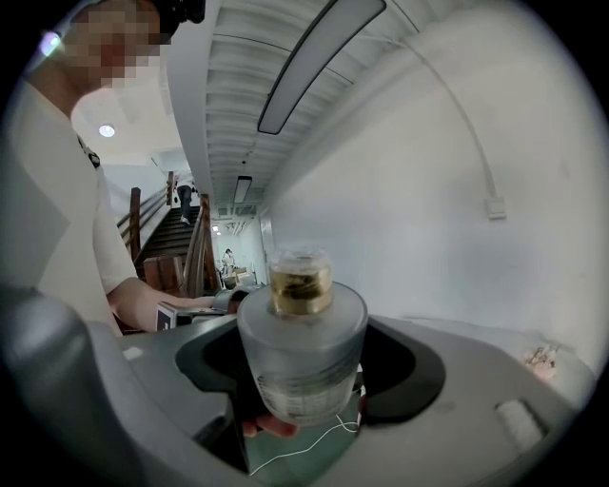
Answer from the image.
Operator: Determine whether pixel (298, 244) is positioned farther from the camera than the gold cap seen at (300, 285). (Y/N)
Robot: Y
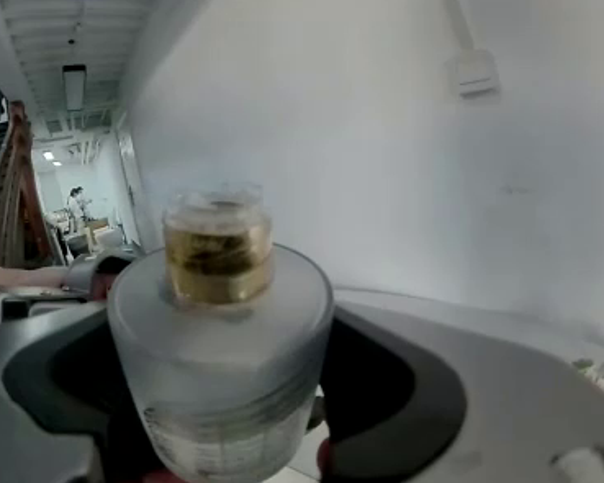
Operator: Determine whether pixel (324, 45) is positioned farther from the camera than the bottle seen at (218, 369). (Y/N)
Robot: Y
